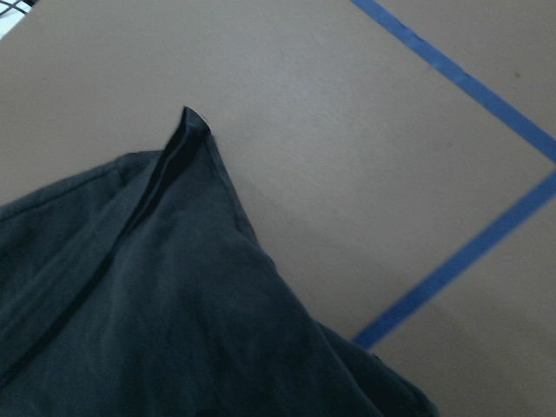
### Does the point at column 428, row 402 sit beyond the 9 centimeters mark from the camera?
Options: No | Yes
Yes

